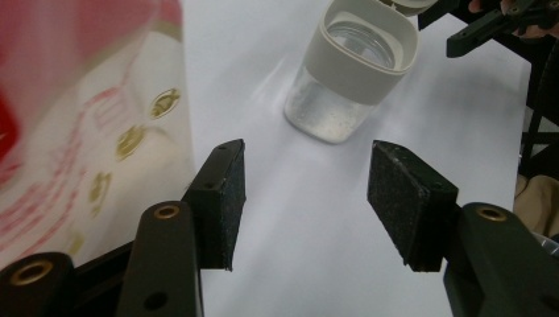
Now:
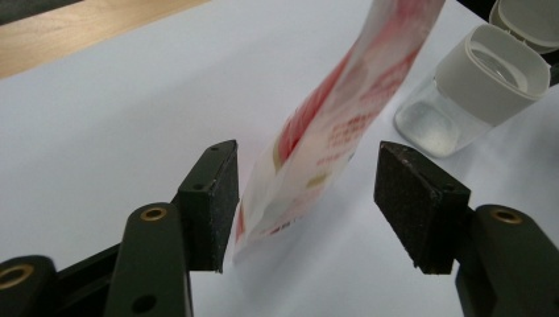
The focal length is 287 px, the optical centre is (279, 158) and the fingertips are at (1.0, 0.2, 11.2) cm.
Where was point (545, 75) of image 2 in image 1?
[414, 43]
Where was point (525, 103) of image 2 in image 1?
[396, 78]
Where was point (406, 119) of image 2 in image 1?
[296, 108]
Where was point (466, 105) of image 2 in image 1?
[339, 89]
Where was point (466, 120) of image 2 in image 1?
[345, 105]
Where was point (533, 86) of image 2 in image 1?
[407, 54]
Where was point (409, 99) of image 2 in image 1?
[293, 88]
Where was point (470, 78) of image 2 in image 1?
[337, 63]
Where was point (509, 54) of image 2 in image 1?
[381, 21]
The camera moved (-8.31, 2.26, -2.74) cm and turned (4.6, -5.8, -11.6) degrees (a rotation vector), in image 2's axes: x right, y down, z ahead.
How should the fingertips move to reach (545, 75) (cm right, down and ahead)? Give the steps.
Same point in image 1: (414, 43)
Lens distortion: small
Without the rotation = (414, 43) rotated by (-4.6, 5.8, 11.6) degrees = (466, 96)
Disparity in x = 466 - 545 = -79 px
Pixels from centre = 466 - 279 = 187 px
Depth = (focal length * move right - pixels from centre * move ahead) / disparity = (287 * (-8.31) - 187 * (-2.74)) / (-79) = (-2384.97 - (-512.38)) / (-79) = -1872.59 / (-79) = 23.7 cm
Right of the camera = (x - centre x) * depth / focal length = (545 - 279) * 23.7 / 287 = 22.0 cm
Down from the camera = (y - centre y) * depth / focal length = (75 - 158) * 23.7 / 287 = -6.9 cm
From the fingertips = (right, down, depth) - fingertips = (22.0, -6.9, 23.7) - (1.0, 0.2, 11.2) = (21.0, -7.1, 12.5) cm
Is that point where the fingertips would close? no
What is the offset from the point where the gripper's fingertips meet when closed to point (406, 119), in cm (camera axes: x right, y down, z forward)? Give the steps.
Same point in image 1: (296, 108)
Lens distortion: small
Without the rotation = (296, 108) rotated by (-4.6, 5.8, 11.6) degrees = (332, 138)
Disparity in x = 332 - 406 = -74 px
Pixels from centre = 332 - 279 = 53 px
Depth = (focal length * move right - pixels from centre * move ahead) / disparity = (287 * (-8.31) - 53 * (-2.74)) / (-74) = (-2384.97 - (-145.22)) / (-74) = -2239.75 / (-74) = 30.3 cm
Right of the camera = (x - centre x) * depth / focal length = (406 - 279) * 30.3 / 287 = 13.4 cm
Down from the camera = (y - centre y) * depth / focal length = (119 - 158) * 30.3 / 287 = -4.1 cm
From the fingertips = (right, down, depth) - fingertips = (13.4, -4.1, 30.3) - (1.0, 0.2, 11.2) = (12.4, -4.3, 19.1) cm
Is that point where the fingertips would close? no
